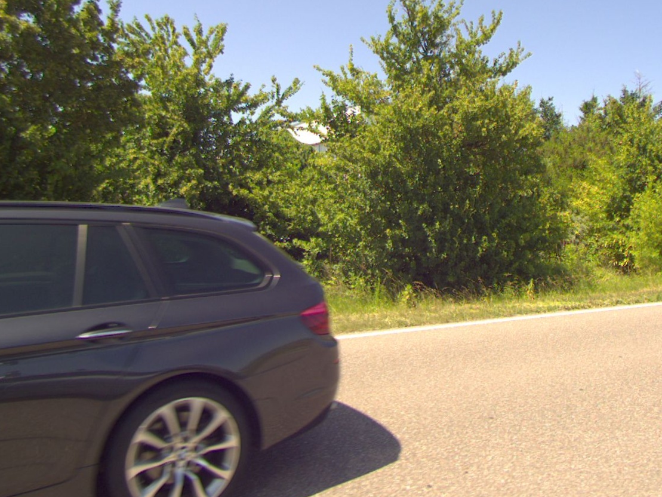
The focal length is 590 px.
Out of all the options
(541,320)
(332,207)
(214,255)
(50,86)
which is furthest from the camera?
(332,207)

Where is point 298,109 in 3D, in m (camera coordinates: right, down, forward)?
(-0.95, -3.93, 17.05)

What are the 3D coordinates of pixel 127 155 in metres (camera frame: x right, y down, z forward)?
(-5.02, -2.23, 14.44)

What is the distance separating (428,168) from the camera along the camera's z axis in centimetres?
1301

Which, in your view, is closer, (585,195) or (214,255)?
(214,255)

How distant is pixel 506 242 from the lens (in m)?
13.5

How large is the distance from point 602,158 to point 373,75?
12017mm

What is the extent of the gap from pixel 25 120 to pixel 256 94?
7.01 meters

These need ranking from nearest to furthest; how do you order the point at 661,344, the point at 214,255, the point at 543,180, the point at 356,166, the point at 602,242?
1. the point at 214,255
2. the point at 661,344
3. the point at 356,166
4. the point at 602,242
5. the point at 543,180

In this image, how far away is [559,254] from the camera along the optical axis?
56.0 ft

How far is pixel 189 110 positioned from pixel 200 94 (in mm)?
640

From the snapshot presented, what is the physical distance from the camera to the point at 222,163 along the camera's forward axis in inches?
596

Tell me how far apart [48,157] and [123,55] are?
1.92m

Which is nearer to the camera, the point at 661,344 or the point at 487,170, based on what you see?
the point at 661,344

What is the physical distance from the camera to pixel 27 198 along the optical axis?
944 centimetres

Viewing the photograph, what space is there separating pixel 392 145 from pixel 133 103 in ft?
18.0

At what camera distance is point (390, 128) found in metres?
12.0

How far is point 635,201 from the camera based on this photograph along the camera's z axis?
17099 millimetres

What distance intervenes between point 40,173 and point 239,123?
288 inches

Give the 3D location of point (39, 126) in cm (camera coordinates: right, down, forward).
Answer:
(-446, -180, 892)

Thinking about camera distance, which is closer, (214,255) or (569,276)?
(214,255)

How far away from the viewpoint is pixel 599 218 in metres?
19.7

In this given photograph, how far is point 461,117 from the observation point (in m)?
12.4
